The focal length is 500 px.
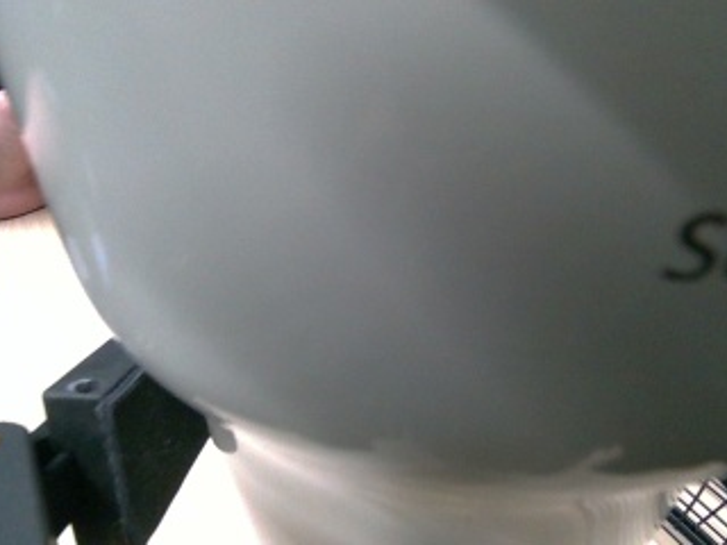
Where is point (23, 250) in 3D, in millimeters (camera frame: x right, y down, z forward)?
(-225, -14, 338)

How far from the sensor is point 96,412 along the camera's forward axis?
0.063 m

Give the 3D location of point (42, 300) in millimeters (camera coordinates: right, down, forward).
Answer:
(-183, 16, 291)

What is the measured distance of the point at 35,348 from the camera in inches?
10.09

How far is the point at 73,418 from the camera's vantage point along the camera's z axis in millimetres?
64

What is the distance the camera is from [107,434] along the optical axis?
0.208 ft

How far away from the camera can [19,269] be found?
0.318 m

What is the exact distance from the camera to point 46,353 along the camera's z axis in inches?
9.97

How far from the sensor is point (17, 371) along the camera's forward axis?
0.243 metres

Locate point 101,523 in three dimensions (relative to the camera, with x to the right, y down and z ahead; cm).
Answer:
(-3.5, 3.4, 6.8)

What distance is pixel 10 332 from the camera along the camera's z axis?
26.6 cm

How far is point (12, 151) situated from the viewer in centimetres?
34.3
